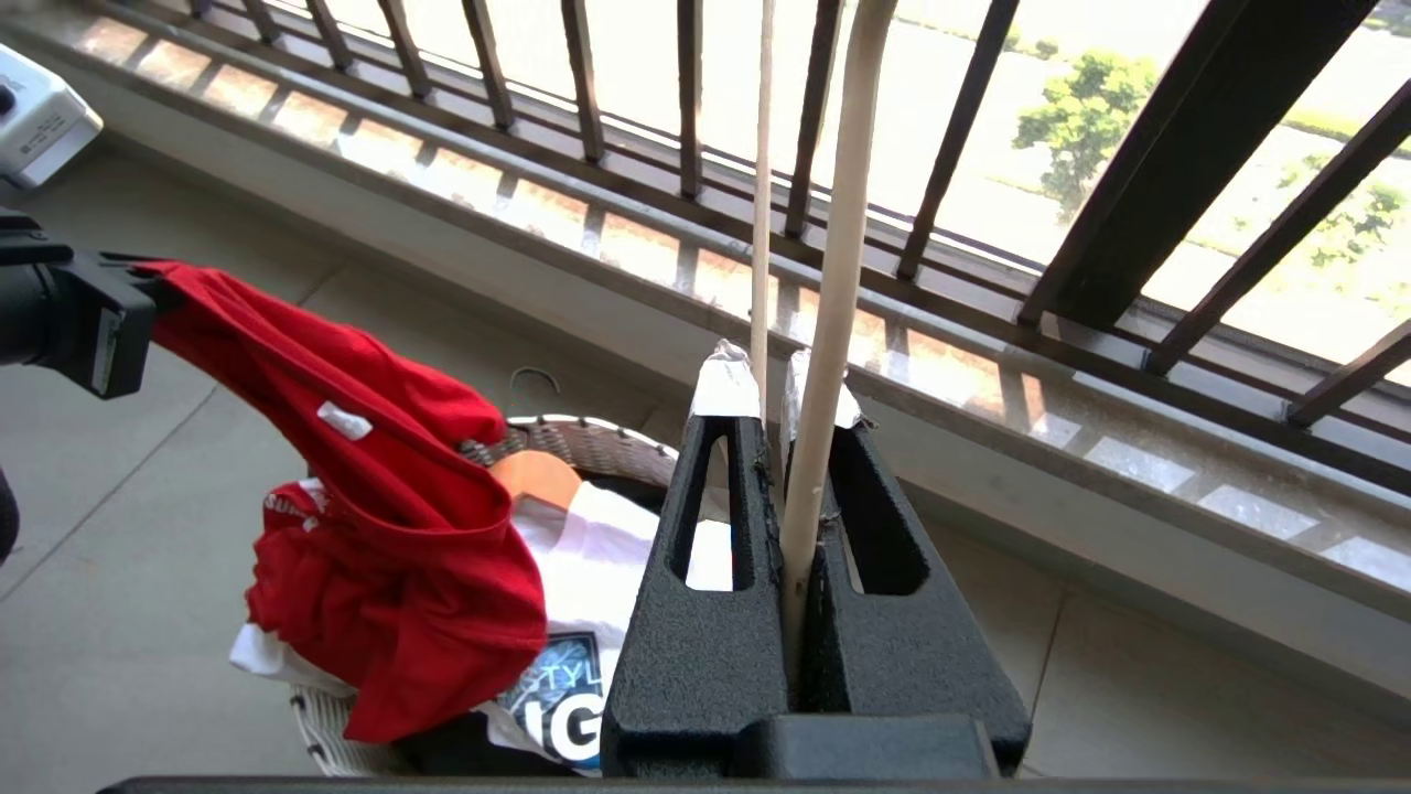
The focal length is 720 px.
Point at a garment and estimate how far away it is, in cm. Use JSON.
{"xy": [399, 593], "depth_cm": 51.7}
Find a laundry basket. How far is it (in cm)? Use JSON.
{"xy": [604, 448], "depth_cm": 66.4}
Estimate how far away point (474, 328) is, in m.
1.121
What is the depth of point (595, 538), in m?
0.595
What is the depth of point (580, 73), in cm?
73.6
